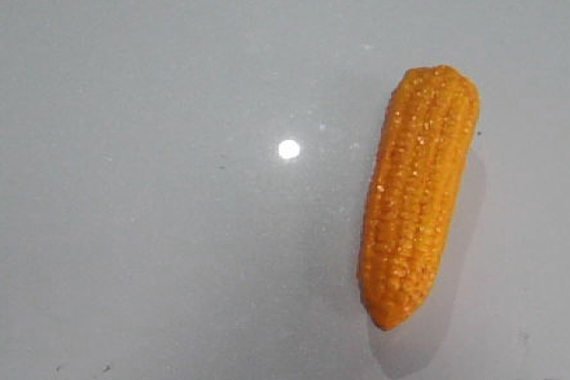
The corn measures 1.6 inches across.
